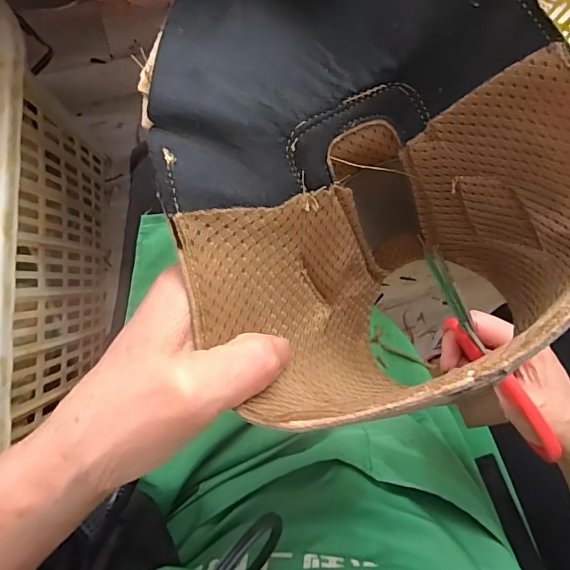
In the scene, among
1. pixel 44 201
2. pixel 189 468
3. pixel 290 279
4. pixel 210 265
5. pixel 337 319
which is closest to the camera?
pixel 210 265

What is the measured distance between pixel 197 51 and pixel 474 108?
0.124 metres

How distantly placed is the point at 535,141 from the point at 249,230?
127 millimetres

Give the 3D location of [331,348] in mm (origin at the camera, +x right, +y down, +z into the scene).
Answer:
(26, 31, 235)

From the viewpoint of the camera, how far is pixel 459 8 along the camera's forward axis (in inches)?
6.37

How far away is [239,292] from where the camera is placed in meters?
0.190

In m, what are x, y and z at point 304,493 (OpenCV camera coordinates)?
(0.016, 0.138, 0.324)

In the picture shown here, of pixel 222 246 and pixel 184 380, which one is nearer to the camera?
pixel 184 380

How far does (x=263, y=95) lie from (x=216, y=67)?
0.078 feet

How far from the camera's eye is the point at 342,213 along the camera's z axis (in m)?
0.219

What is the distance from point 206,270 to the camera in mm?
180

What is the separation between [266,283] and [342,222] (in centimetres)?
5.1

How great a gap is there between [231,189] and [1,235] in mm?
384

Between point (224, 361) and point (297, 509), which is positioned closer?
point (224, 361)

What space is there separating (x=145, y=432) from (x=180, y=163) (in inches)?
3.90

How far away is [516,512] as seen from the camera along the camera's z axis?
0.384 meters

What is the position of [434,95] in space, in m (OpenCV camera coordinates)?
(0.068, -0.086, 0.185)

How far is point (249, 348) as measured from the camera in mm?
173

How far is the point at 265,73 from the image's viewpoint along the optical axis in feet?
0.652

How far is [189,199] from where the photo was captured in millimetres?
180

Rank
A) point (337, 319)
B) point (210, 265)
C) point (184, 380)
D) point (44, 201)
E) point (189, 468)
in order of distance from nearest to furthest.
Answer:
point (184, 380), point (210, 265), point (337, 319), point (189, 468), point (44, 201)

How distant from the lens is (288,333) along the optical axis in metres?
0.213

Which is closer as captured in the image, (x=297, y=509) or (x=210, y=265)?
(x=210, y=265)
